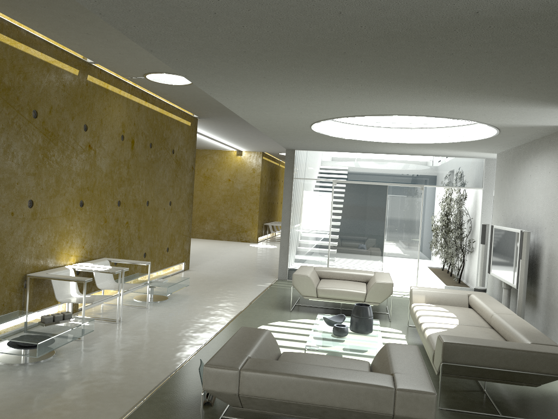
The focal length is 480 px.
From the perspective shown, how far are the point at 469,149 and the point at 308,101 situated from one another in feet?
14.2

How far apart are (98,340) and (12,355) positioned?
879mm

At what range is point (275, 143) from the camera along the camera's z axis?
1451 centimetres

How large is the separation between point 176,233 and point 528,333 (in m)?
6.92

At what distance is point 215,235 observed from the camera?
17.7 metres

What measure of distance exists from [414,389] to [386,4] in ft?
7.26

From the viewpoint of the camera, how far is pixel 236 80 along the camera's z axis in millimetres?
4273

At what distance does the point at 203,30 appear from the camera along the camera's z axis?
9.87ft

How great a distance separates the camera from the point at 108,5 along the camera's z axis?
2.69 metres

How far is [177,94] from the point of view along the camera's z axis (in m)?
8.07

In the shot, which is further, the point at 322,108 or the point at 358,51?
the point at 322,108

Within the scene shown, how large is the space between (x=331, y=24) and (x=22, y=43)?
3.88 meters

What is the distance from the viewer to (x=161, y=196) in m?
8.91

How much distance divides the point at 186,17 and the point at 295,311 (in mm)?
5258

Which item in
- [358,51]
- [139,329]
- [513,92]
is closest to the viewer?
[358,51]

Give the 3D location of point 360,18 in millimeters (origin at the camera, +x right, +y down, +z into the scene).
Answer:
(449, -1049, 2662)

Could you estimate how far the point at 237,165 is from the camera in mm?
17517

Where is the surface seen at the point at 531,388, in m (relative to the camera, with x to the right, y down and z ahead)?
(2.44, 1.73, 4.68)

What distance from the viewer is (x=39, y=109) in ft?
17.9

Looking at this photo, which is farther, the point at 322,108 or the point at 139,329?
the point at 139,329

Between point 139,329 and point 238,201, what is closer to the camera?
point 139,329

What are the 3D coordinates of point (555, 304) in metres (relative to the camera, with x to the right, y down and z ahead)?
(3.20, 1.09, 5.60)

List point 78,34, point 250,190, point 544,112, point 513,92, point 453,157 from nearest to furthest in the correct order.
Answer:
point 513,92 → point 544,112 → point 78,34 → point 453,157 → point 250,190
